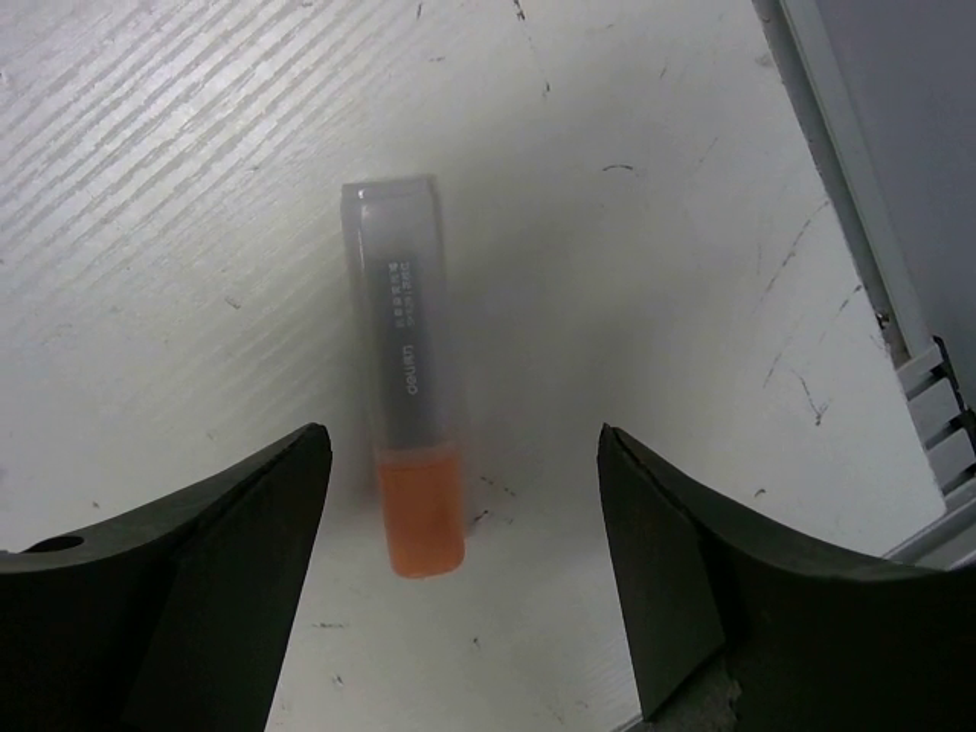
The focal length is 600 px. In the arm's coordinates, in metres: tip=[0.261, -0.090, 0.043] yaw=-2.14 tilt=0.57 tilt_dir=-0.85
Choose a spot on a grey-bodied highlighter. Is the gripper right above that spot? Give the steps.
Grey-bodied highlighter: pixel (404, 441)
Where the gripper would land: (452, 405)
Error right in the picture ≈ -0.014 m
Error up in the picture ≈ -0.009 m
Picture right, in the arm's axes = (cos(yaw), sin(yaw)) = (cos(-2.14), sin(-2.14)) = (-0.539, -0.842)
Picture up, in the arm's axes = (-sin(yaw), cos(yaw)) = (0.842, -0.539)
Move = error right · picture right + error up · picture up = -0.014 · (-0.539, -0.842) + (-0.009) · (0.842, -0.539) = (0.000, 0.017) m
Target = tip + move = (0.261, -0.090) + (0.000, 0.017) = (0.261, -0.073) m
Length of the move = √(0.000² + 0.017²) = 0.017 m
Lined up (within 0.02 m)? 0.017 < 0.02, so yes
